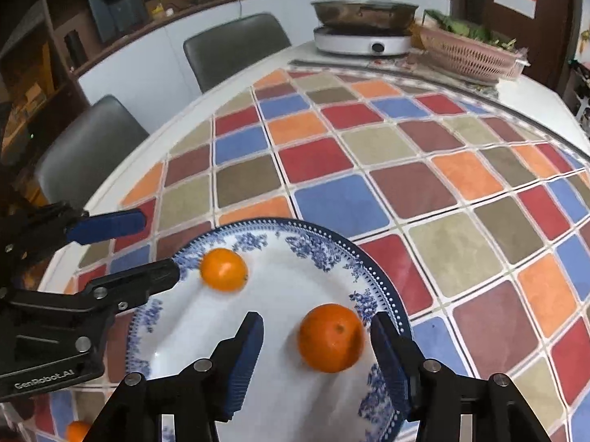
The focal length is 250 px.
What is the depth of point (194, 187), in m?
0.259
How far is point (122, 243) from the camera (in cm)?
23.2
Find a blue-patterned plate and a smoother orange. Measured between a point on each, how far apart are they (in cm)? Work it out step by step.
Blue-patterned plate: at (307, 431), depth: about 12.8 cm
Smoother orange: at (332, 334), depth: about 13.2 cm
Difference in the image plane: about 6.9 cm
Depth difference = 13.2 - 12.8 = 0.4 cm
Straight-line distance = sqrt(difference in the image plane^2 + depth difference^2) = sqrt(6.9^2 + 0.4^2) = 6.9 cm
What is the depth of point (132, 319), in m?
0.168
